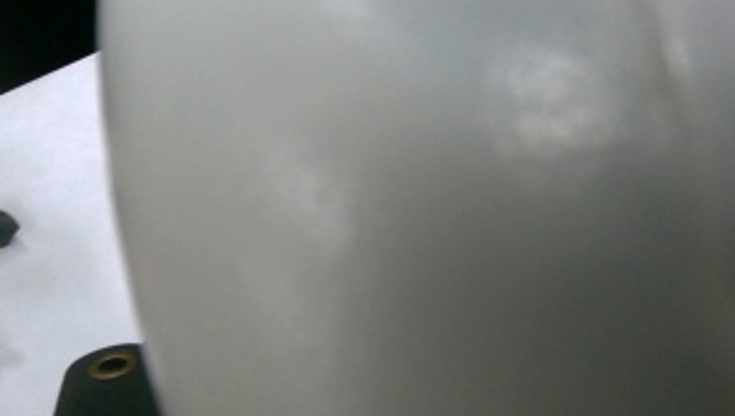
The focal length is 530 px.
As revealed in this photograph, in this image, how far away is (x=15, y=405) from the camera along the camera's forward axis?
9.97 inches

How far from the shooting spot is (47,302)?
0.957 feet

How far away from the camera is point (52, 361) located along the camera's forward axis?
0.884 ft

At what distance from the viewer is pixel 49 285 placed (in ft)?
0.980

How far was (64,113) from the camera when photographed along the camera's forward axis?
39.9 cm

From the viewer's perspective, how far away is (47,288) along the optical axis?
0.298 m

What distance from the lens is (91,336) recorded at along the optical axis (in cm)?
27.9

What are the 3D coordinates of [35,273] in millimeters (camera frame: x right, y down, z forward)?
(-197, 39, 304)

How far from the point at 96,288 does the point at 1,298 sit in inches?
2.09

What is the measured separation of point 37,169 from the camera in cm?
35.9

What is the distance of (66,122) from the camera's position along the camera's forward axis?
0.392m

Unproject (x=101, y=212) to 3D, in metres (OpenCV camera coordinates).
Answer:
(-0.173, 0.003, 0.336)

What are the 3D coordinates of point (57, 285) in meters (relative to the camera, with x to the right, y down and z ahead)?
(-0.181, 0.045, 0.299)
